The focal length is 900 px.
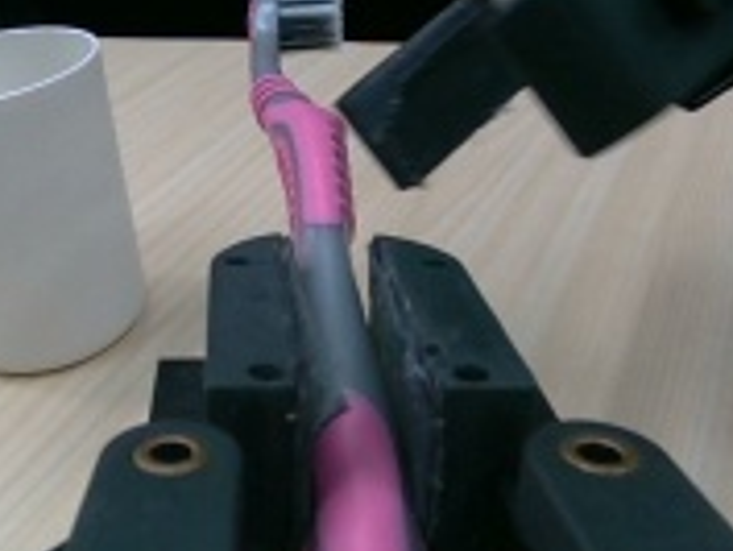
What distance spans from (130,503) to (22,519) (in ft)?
0.642

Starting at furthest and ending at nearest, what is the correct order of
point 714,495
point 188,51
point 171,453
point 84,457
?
1. point 188,51
2. point 84,457
3. point 714,495
4. point 171,453

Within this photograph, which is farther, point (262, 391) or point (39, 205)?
point (39, 205)

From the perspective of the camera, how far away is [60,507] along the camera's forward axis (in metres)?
0.240

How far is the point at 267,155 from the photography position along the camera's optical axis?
16.76 inches

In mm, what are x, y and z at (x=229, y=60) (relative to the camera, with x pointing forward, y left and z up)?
(556, 87, 135)

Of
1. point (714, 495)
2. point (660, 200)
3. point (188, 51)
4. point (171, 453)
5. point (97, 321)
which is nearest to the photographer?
point (171, 453)

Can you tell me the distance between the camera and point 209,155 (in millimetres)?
431

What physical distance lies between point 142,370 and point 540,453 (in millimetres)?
233

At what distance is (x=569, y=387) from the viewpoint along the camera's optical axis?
0.886 ft

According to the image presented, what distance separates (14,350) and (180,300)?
0.064 m

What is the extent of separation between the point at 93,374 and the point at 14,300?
37 mm

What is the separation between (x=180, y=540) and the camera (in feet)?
0.200

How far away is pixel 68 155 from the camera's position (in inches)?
10.23

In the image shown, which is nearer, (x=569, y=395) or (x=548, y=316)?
(x=569, y=395)

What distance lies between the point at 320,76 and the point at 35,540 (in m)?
0.338

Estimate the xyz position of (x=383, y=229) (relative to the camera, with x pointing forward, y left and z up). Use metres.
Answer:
(0.357, -0.005, 0.018)

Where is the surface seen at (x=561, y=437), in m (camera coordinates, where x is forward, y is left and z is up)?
(0.077, -0.016, -0.013)

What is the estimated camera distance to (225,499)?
0.215 ft

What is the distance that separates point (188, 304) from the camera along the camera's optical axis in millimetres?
321

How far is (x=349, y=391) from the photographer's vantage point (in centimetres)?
9.0

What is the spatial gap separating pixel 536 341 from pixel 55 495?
15.1 centimetres

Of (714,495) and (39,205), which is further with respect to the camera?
(39,205)
